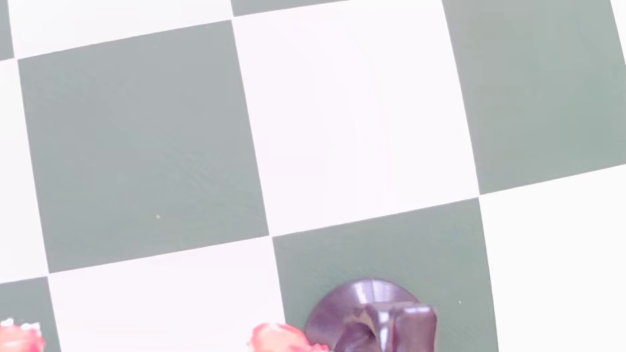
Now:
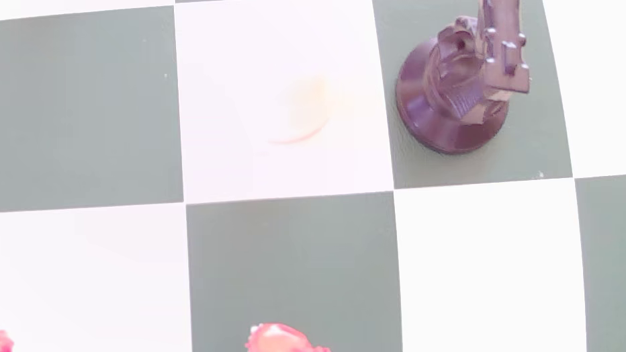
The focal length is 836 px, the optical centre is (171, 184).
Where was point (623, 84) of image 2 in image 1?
[570, 280]
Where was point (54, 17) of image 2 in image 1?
out of view
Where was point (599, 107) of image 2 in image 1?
[540, 315]
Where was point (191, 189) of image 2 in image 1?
out of view
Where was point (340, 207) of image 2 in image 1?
out of view
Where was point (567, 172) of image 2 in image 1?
out of view
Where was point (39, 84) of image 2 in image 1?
out of view
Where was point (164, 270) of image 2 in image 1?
out of view
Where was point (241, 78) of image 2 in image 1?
out of view
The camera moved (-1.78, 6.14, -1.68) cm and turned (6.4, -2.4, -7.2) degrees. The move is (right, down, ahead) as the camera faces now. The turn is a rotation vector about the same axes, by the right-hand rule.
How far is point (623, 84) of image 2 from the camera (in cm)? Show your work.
Same point in image 1: (570, 280)
Lens distortion: too large to triangulate
Depth by eye ≈ 14.4 cm
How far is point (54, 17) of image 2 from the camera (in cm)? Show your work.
Same point in image 1: out of view, so can't triangulate
Depth by eye ≈ 15.4 cm
